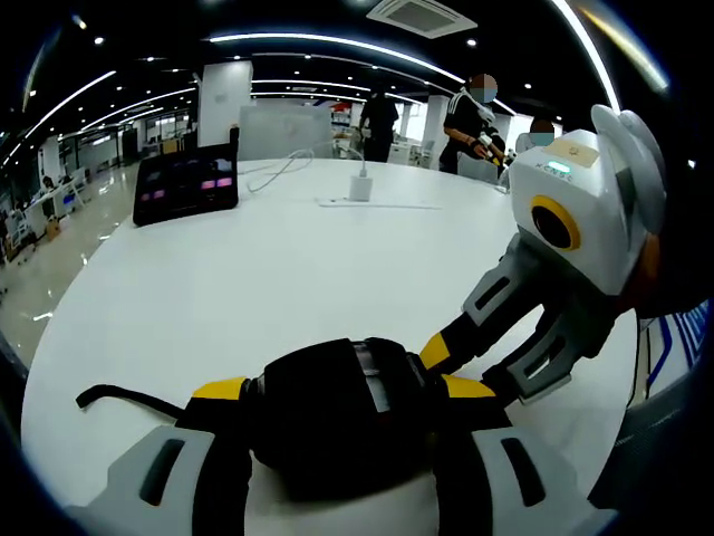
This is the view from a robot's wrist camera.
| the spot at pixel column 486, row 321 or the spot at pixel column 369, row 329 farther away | spot at pixel column 369, row 329 |
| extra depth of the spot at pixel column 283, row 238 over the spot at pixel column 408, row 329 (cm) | 11 |
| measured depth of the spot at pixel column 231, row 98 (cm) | 300 |
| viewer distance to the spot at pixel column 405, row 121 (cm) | 517 |
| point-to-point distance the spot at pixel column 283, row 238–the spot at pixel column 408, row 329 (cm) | 21 |
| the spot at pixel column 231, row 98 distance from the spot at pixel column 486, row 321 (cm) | 482 |
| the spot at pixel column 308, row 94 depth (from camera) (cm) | 479 |
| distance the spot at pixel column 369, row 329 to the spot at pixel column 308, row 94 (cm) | 662 |
